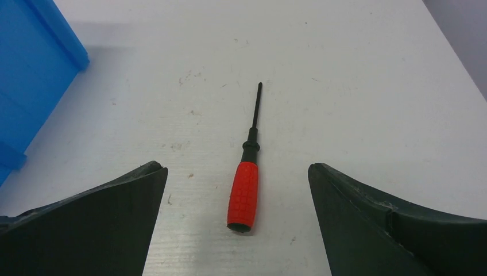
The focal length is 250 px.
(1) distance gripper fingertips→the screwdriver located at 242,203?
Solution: From the end effector fingertips to the screwdriver located at 242,203 it is 57mm.
